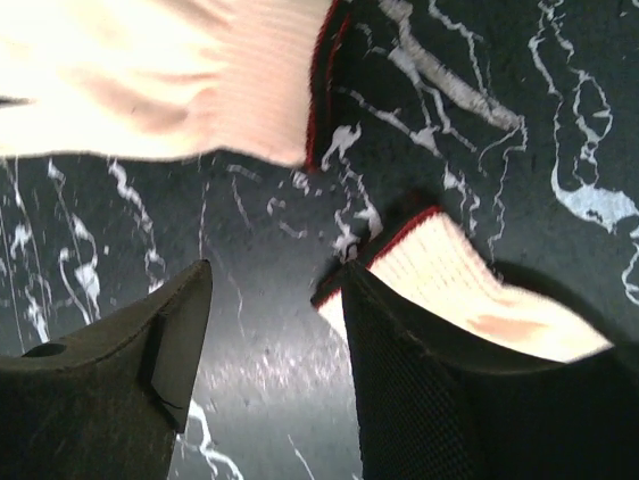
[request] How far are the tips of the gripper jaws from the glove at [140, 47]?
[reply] 0.123 m
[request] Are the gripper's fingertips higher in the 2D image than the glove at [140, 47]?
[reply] no
